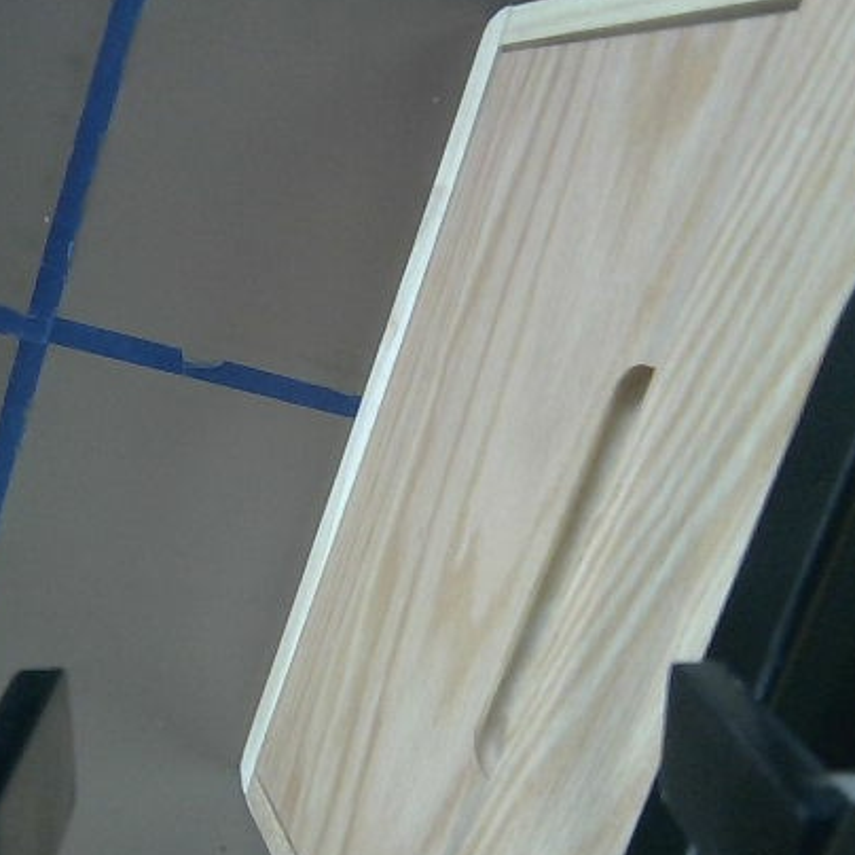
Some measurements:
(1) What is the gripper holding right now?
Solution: Nothing that can be seen
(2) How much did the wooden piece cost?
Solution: The photo doesn't show what the wooden piece cost.
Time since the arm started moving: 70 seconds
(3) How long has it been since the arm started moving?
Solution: 70 seconds
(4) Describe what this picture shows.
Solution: A light wooden piece with a long slot and raised edging sits over a grey surface marked with blue tape, with dark gripper fingers at the lower edges.
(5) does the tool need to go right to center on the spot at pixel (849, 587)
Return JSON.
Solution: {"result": true}
